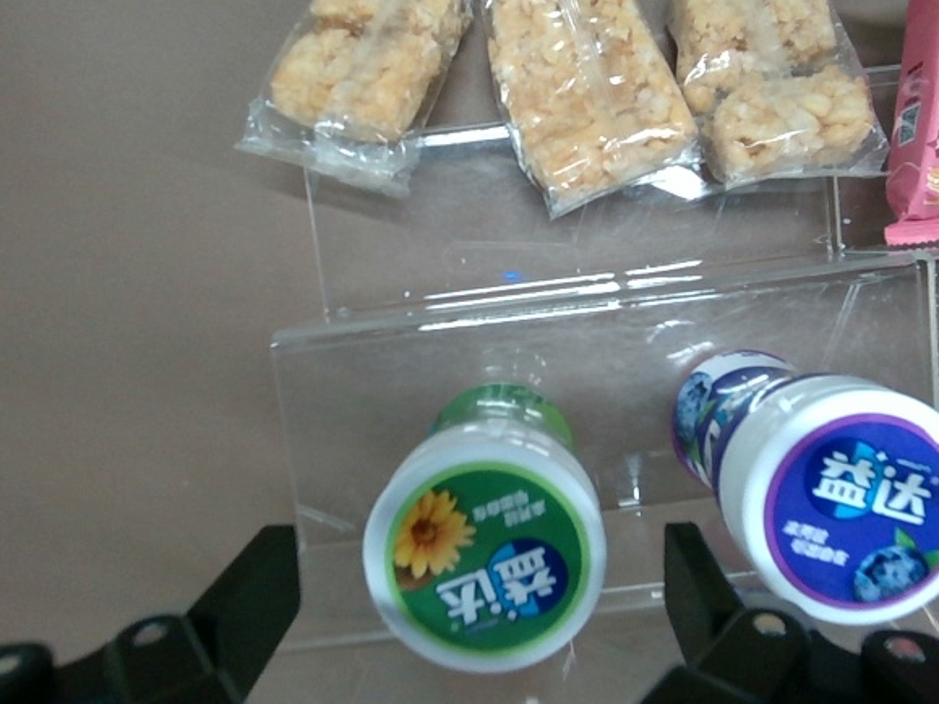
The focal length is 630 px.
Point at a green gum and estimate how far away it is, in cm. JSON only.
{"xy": [482, 544], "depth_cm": 14.0}
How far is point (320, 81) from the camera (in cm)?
26.1
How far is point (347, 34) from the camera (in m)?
0.270
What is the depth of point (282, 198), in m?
0.304
